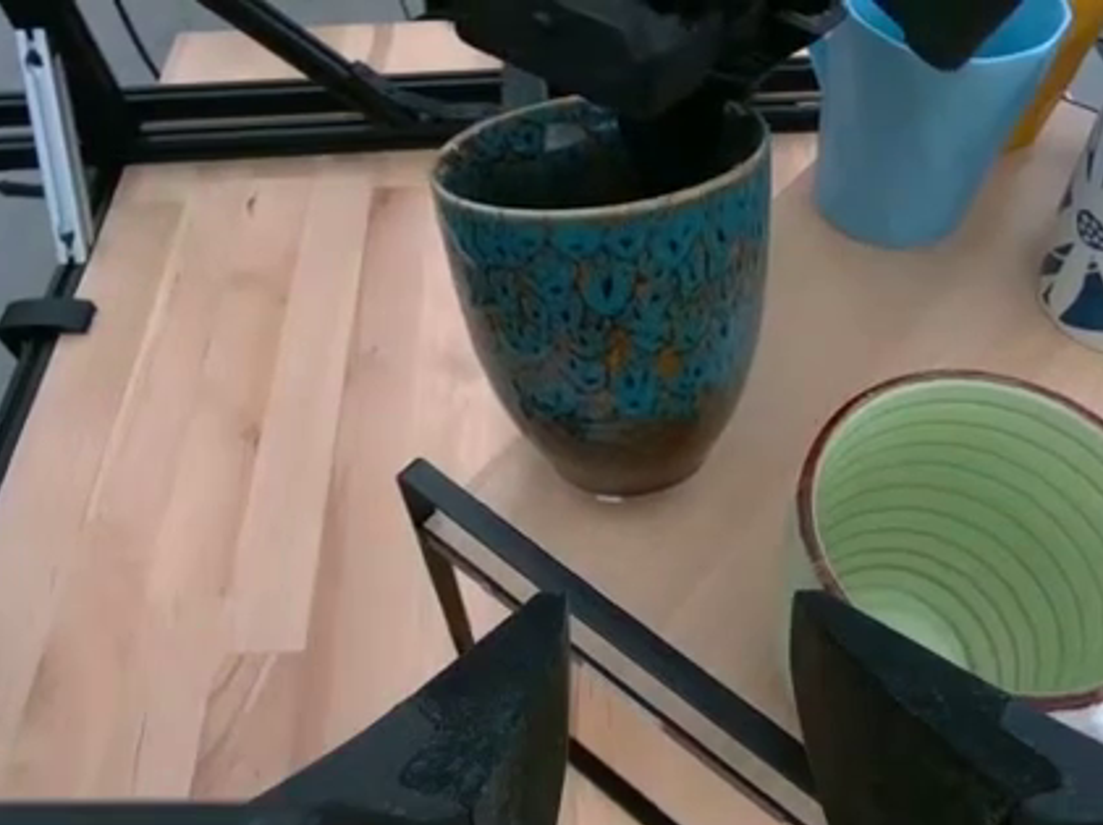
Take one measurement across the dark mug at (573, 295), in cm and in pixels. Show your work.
Real span: about 8.6 cm
Edge pixels: (457, 295), (763, 295)
Span in the image = 763 - 457 = 306 px
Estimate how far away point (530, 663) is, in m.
0.082
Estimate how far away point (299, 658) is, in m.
0.439
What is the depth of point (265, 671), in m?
0.435
